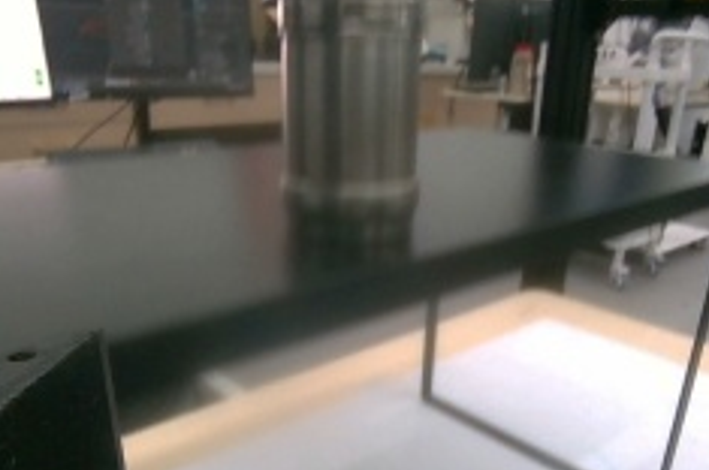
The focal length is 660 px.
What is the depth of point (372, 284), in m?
0.171
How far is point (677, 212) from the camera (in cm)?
29.3
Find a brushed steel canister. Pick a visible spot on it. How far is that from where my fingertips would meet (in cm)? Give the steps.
Where the fingertips would meet: pixel (427, 372), depth ≈ 11.4 cm
Brushed steel canister: pixel (351, 4), depth ≈ 16.5 cm
Forward = object depth - fingertip depth = 16.5 - 11.4 = 5.1 cm
Right of the fingertips ≈ -1.5 cm
Down from the fingertips ≈ -9.0 cm
Distance = sqrt(forward^2 + right^2 + down^2) = sqrt(5.1^2 + (-1.5)^2 + (-9.0)^2) = 10.5 cm
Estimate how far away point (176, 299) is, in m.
0.149
